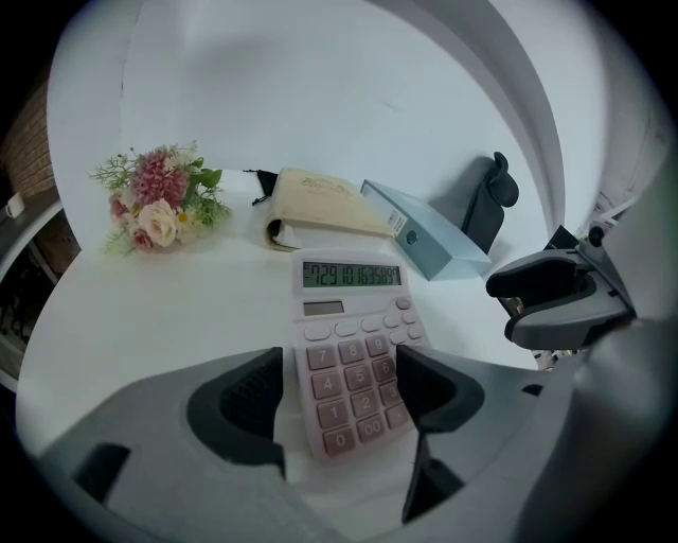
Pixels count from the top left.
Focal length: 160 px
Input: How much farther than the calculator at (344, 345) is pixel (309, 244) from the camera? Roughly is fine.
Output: About 10 cm
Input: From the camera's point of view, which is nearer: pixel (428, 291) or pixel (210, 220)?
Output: Pixel (210, 220)
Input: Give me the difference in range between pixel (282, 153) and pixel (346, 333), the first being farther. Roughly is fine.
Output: About 28 cm
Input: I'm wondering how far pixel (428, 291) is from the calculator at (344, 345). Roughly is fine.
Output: About 19 cm
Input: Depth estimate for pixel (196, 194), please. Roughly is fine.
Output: About 15 cm
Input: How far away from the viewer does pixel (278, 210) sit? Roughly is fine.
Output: About 16 cm
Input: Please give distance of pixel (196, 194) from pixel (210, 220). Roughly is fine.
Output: About 4 cm
